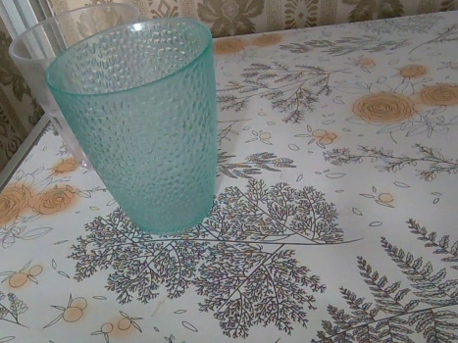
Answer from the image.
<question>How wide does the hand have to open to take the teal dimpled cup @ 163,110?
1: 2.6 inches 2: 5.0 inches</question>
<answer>1</answer>
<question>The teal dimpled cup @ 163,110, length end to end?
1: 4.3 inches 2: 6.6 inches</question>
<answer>1</answer>
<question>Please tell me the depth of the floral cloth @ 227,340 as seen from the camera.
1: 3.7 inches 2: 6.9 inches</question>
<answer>2</answer>
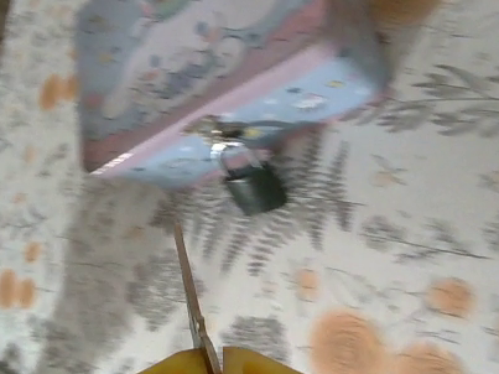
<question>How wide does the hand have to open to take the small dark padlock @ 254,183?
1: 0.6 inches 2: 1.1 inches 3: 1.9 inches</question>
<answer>2</answer>
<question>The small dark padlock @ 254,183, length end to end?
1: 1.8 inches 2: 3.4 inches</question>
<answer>1</answer>
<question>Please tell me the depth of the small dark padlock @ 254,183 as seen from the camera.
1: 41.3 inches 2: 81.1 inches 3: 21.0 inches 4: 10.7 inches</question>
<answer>4</answer>
